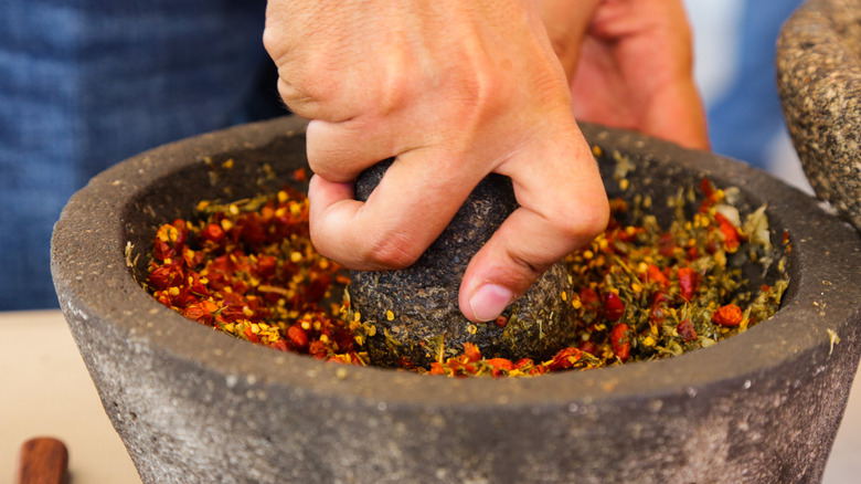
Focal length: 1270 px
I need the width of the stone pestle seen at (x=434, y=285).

2.8 in.

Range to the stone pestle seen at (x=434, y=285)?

15.9 in.

